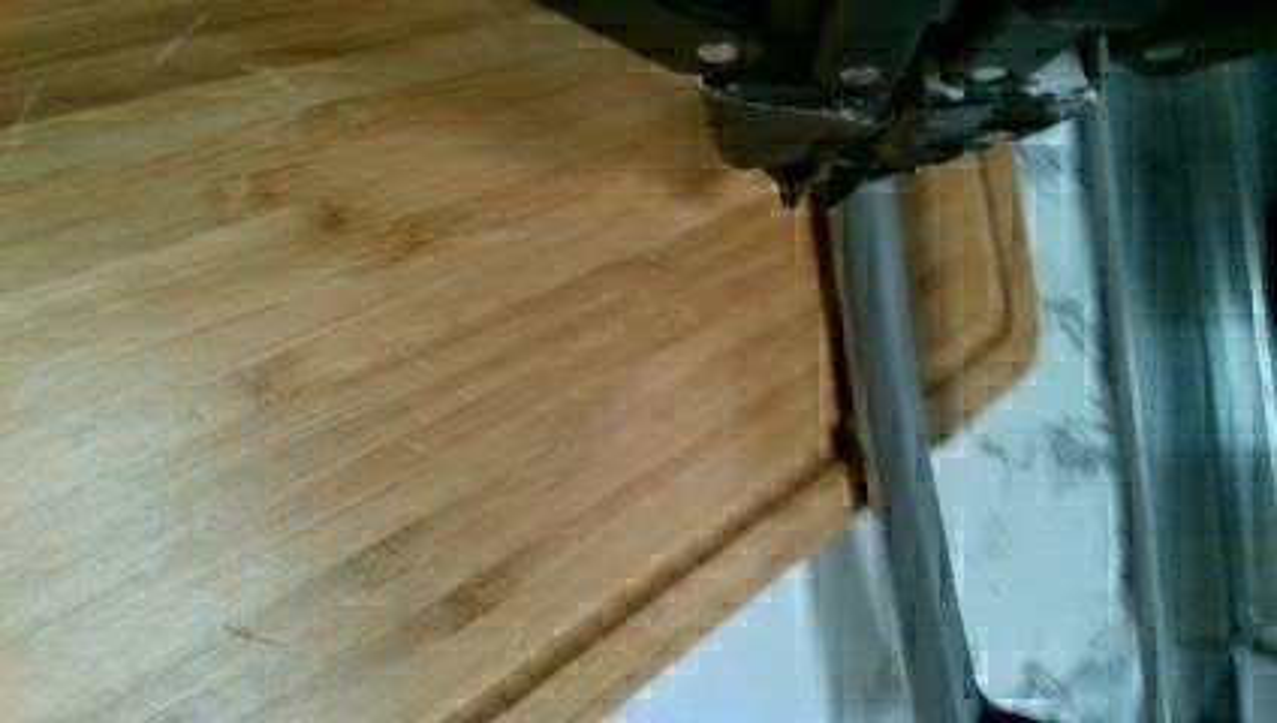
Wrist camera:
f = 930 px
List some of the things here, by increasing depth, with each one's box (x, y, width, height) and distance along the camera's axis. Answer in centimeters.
1. wooden cutting board: [0, 0, 858, 720]; 17.1 cm
2. stainless steel sink: [1084, 66, 193, 657]; 34.8 cm

